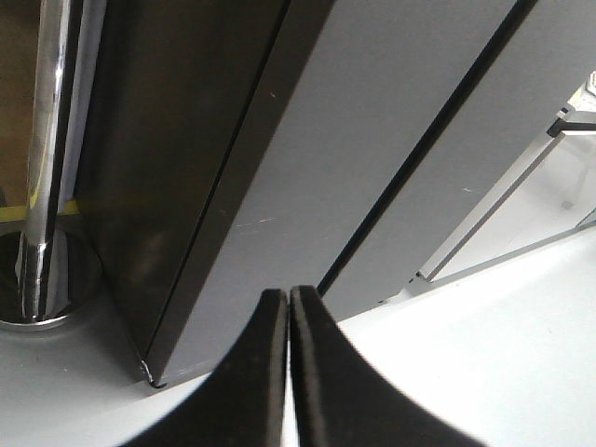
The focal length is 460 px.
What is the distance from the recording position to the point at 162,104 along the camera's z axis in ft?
2.57

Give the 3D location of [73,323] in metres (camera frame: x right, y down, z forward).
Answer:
(-0.536, 0.308, 1.173)

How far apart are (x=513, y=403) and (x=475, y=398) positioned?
16.3 cm

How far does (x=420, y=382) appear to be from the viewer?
58.37 inches

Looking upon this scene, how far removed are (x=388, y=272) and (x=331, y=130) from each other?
79.9 cm

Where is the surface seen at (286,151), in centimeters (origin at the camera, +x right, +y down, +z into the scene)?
(0.3, -6.9, 61.2)

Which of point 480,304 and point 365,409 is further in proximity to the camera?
point 480,304

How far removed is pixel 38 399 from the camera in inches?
40.76

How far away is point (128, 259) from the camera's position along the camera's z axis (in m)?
1.05

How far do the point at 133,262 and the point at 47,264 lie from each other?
230 mm

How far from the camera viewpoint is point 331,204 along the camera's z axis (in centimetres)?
84.1

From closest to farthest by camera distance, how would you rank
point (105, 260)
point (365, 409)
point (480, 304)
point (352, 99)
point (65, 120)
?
point (365, 409), point (352, 99), point (65, 120), point (105, 260), point (480, 304)

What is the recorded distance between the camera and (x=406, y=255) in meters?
1.30

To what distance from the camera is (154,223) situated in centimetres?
89.2

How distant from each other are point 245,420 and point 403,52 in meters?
0.66

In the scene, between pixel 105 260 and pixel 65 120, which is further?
pixel 105 260

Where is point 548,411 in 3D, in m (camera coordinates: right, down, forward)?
(0.932, 0.734, 1.612)

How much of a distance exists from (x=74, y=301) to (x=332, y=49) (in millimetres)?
947

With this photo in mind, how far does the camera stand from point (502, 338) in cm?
179.3

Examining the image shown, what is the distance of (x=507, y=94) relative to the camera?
892mm

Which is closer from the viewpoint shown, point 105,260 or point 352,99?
point 352,99

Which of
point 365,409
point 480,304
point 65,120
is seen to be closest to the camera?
point 365,409

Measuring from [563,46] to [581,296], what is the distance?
1.71 m
